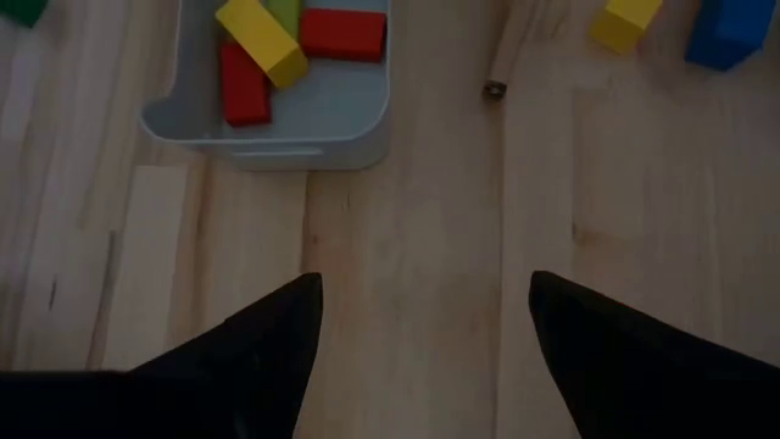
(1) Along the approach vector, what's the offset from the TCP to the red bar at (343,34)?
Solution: ~21.1 centimeters
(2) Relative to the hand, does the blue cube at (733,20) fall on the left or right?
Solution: right
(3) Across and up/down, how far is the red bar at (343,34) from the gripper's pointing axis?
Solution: left by 4.6 centimeters, up by 8.6 centimeters
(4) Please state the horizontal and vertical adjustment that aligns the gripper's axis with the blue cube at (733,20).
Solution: right by 20.5 centimeters, up by 9.2 centimeters
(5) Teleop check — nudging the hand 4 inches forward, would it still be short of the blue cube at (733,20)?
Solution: yes
